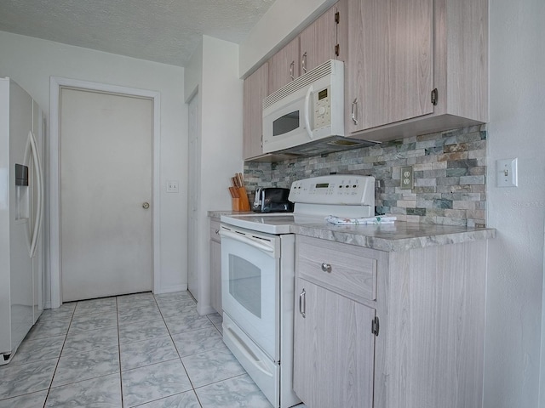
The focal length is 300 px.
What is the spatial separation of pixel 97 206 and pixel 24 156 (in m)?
0.93

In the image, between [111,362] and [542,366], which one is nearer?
[542,366]

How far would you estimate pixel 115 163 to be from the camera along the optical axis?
116 inches

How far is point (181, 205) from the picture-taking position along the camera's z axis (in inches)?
125

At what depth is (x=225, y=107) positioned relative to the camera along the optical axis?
2.65m

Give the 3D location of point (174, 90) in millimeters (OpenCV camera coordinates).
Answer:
(-1002, -1168, 3133)

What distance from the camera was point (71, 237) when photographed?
2793mm

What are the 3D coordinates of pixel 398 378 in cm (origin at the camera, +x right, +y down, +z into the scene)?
(39, 54, 94)

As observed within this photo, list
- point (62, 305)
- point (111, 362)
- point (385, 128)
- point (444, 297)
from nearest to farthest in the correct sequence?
point (444, 297) → point (385, 128) → point (111, 362) → point (62, 305)

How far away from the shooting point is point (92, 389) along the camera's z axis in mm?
1537

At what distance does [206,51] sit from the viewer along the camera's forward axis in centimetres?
256

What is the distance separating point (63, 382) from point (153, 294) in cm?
145

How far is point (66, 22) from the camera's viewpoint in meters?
2.35

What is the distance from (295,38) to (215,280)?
182cm

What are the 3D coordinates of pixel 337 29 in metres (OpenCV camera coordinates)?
(0.34, -0.91, 1.59)

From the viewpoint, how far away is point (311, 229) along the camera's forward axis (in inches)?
48.8

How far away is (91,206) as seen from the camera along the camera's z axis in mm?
2857

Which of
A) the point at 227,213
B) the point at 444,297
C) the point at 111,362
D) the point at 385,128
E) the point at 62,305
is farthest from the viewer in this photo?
the point at 62,305

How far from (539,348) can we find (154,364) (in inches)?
71.6

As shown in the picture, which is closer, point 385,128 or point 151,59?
point 385,128

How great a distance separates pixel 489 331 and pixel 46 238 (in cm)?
318

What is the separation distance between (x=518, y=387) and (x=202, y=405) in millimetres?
1296

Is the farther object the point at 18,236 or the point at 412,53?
the point at 18,236
